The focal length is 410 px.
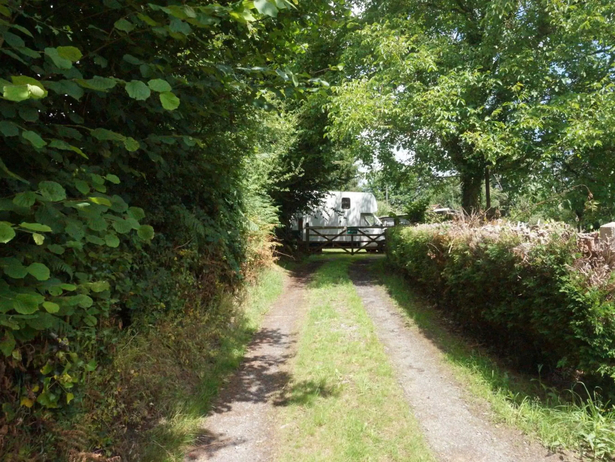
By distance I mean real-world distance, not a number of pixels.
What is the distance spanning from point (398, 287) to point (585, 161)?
5787 millimetres

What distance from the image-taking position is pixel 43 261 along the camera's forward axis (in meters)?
2.47

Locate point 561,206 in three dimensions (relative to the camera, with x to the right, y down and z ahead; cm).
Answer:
(630, -60, 1022)

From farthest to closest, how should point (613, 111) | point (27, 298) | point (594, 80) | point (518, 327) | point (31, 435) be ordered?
point (594, 80) > point (613, 111) > point (518, 327) > point (31, 435) > point (27, 298)

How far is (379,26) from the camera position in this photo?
10.3m

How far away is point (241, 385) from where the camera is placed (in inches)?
200

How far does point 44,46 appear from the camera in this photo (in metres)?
2.67

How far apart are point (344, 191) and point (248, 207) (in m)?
16.7

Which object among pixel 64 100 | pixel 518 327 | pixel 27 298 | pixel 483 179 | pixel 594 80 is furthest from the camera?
pixel 483 179

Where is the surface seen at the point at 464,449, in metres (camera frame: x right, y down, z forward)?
(1.40, 1.94, 3.67)

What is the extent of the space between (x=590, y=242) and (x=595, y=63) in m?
8.24

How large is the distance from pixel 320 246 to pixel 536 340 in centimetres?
1508

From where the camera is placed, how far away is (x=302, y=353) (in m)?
5.96

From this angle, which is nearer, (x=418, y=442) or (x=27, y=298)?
(x=27, y=298)

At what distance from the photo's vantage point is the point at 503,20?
10.3 m

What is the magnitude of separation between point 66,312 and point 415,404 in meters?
3.58

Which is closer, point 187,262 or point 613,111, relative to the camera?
point 187,262

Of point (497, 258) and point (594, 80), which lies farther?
point (594, 80)

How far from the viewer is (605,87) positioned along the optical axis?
8841 millimetres

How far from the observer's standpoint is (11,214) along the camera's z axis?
7.41 feet

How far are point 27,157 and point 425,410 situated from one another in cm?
419

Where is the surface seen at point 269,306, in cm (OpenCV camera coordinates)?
(-82, 165, 898)

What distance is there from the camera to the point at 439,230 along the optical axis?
761cm
